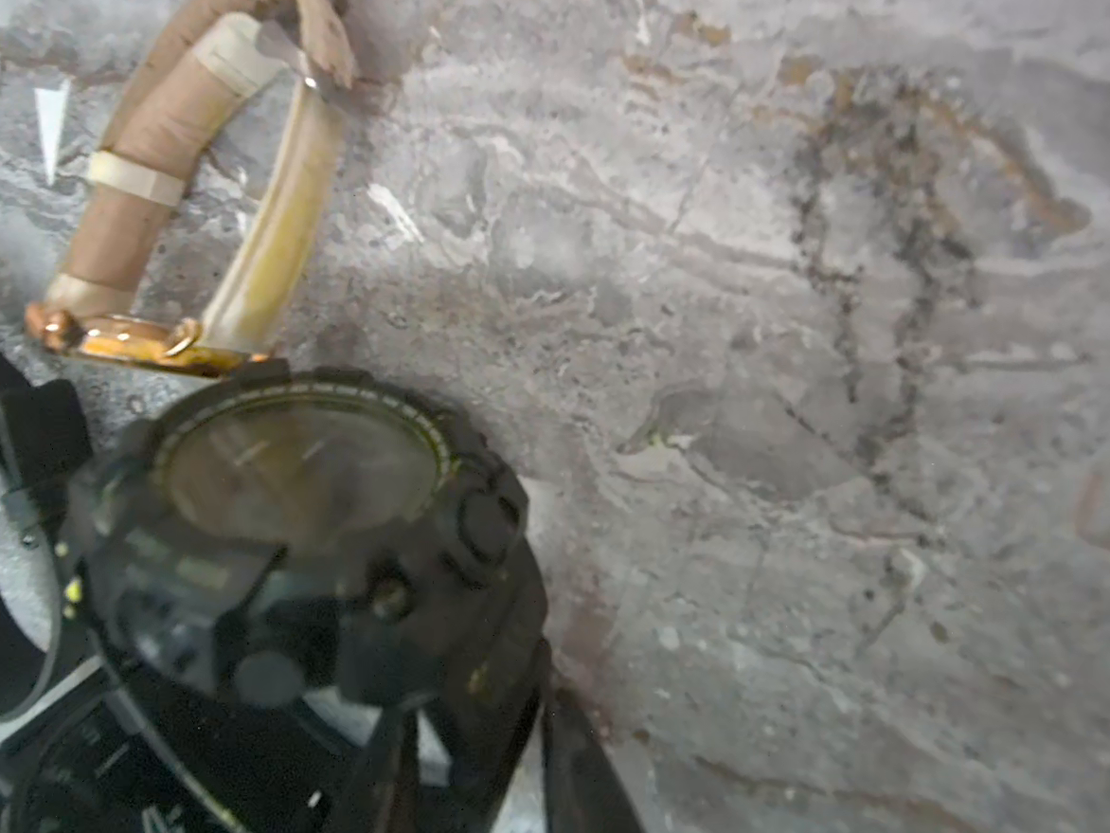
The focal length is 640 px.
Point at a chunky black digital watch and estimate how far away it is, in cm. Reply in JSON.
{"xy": [293, 555], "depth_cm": 7.1}
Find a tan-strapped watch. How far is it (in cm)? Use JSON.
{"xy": [217, 54], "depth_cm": 10.8}
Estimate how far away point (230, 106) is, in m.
0.12
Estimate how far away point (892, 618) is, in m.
0.09
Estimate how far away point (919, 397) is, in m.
0.09
